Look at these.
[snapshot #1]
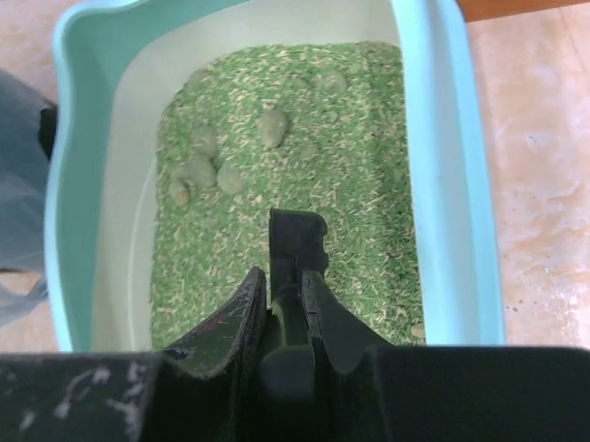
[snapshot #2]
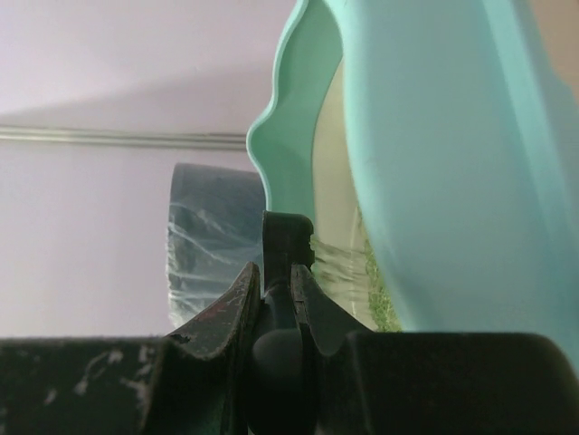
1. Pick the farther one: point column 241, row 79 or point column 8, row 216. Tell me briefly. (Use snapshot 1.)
The more distant is point column 241, row 79.
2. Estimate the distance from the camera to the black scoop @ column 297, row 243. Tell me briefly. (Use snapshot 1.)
About 182 mm from the camera.
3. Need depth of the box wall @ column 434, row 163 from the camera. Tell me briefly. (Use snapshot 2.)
146 mm, roughly.
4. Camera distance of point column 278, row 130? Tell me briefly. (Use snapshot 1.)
Somewhere near 379 mm.
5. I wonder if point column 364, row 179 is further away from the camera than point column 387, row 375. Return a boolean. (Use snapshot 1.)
true
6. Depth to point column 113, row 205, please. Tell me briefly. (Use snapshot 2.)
885 mm.
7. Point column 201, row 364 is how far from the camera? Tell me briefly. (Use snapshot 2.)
Estimated at 44 mm.
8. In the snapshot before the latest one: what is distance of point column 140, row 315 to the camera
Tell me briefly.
I'd estimate 403 mm.
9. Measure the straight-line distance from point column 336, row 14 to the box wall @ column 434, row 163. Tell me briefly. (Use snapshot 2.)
roughly 98 mm
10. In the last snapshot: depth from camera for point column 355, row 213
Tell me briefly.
Maybe 459 mm.
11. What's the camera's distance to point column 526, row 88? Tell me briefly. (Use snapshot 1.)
341 mm from the camera.
